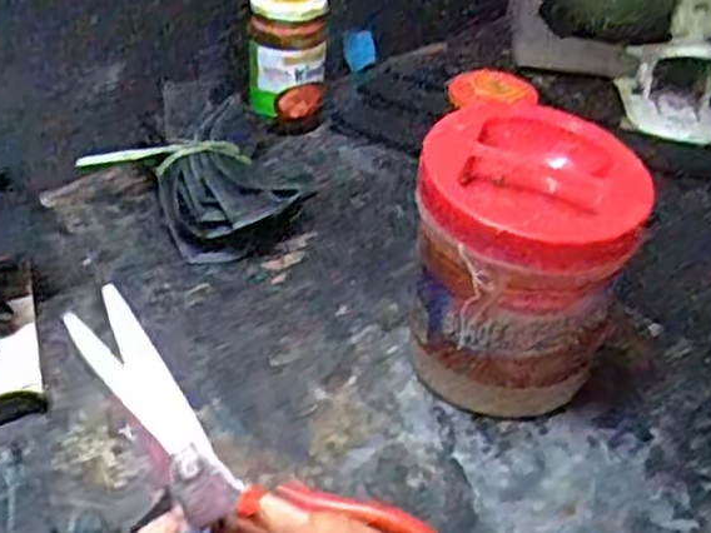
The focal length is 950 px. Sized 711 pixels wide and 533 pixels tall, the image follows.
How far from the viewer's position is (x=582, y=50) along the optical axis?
0.882 m

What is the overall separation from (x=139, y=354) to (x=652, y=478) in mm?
306

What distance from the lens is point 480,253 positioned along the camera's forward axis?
469 mm

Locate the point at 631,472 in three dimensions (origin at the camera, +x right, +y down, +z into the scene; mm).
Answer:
(150, 112, 518)

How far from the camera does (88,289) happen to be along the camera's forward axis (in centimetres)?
60.8

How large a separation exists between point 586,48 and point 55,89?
0.473 metres

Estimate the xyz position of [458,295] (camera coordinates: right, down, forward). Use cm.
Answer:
(5.4, 1.5, 49.4)

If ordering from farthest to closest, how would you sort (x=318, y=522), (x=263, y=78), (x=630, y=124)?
(x=630, y=124), (x=263, y=78), (x=318, y=522)

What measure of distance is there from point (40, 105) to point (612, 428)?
0.475m

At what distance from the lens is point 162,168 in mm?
666

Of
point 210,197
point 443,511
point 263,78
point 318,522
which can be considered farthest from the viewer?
point 263,78

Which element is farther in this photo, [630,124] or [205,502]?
[630,124]

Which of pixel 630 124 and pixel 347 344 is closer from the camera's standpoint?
pixel 347 344

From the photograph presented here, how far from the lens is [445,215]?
0.477 m

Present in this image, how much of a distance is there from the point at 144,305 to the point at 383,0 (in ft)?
1.401

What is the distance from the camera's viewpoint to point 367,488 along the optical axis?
1.616 ft

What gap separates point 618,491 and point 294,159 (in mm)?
380

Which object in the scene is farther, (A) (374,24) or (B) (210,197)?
(A) (374,24)

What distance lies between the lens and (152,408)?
0.341m

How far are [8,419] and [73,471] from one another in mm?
49

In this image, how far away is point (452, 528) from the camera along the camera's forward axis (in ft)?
1.576

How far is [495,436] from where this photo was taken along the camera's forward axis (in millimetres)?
529

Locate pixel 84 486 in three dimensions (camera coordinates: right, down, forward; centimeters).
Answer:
(-13.4, 10.8, 46.9)
